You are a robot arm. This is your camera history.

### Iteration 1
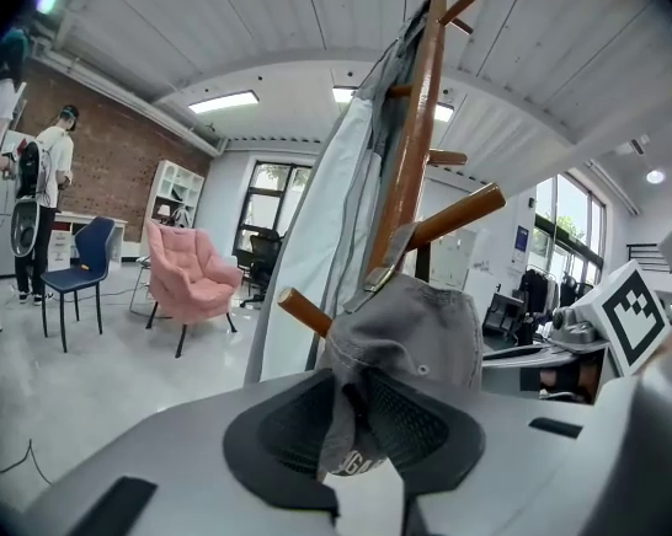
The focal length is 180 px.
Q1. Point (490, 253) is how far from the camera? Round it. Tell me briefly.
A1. Somewhere near 272 centimetres.

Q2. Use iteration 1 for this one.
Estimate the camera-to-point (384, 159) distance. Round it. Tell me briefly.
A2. It's 23 centimetres away.


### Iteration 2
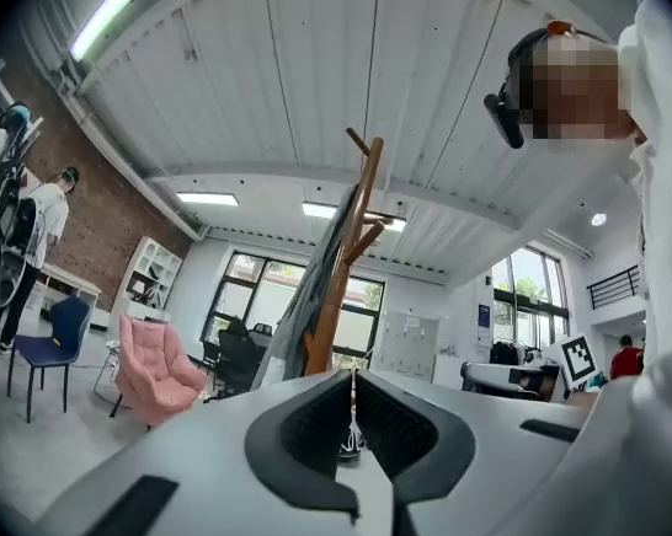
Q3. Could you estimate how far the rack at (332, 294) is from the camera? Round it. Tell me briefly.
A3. Somewhere near 31 centimetres.

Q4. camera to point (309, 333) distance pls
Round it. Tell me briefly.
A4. Close to 34 centimetres.

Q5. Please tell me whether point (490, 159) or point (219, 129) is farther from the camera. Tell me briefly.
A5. I'd go with point (219, 129).

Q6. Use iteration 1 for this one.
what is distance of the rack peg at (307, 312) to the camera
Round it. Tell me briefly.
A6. It's roughly 13 centimetres from the lens.

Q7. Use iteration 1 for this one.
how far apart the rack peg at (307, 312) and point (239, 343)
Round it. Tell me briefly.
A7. About 171 centimetres, straight-line.

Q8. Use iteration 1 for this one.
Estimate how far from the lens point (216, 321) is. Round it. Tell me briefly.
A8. Its depth is about 172 centimetres.

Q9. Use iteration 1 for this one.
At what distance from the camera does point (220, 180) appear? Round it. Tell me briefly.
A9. Close to 373 centimetres.

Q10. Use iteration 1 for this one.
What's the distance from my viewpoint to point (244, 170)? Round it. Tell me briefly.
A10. Somewhere near 365 centimetres.

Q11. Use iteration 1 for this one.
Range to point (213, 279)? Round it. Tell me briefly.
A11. Looks like 150 centimetres.

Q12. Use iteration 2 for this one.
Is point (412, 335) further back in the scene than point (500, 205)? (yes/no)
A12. Yes

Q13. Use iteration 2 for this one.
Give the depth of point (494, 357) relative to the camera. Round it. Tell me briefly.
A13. About 266 centimetres.

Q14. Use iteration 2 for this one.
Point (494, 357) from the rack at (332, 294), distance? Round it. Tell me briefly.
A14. ~421 centimetres

